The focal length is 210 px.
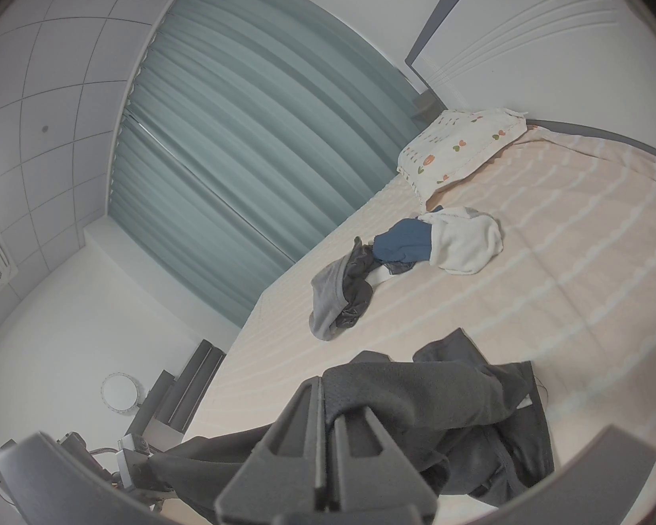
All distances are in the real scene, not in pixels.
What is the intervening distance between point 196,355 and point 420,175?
9.845 feet

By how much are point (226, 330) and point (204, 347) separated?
42.3 cm

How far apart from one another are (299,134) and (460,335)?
155.7 cm

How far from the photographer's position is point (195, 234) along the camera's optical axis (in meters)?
2.004

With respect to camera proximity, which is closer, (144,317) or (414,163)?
(414,163)

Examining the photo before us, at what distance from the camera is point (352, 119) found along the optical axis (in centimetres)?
125.3

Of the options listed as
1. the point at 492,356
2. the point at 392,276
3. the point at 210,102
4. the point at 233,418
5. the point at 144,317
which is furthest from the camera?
the point at 144,317

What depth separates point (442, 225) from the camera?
1.127 ft

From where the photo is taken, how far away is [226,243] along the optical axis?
6.572ft

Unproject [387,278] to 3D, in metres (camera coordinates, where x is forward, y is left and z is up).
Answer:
(0.540, -0.160, -0.041)

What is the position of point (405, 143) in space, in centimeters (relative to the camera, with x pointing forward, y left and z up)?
(128.9, -54.6, 83.7)

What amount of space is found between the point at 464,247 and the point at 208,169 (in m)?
1.975

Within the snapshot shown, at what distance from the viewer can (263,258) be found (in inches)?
79.99

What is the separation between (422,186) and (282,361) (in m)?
0.750

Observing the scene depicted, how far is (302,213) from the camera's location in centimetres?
169.8

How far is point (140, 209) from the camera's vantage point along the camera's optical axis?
192.9 cm

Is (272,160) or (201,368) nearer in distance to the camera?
(272,160)

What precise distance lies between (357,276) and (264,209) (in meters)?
1.434

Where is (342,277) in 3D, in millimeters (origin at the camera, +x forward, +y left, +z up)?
(522, -38, -38)

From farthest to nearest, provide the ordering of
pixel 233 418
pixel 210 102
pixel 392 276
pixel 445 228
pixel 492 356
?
pixel 210 102 > pixel 233 418 > pixel 392 276 > pixel 445 228 > pixel 492 356

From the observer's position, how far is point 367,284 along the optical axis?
550 millimetres

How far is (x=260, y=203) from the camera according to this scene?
67.14 inches

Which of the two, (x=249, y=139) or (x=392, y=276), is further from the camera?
(x=249, y=139)
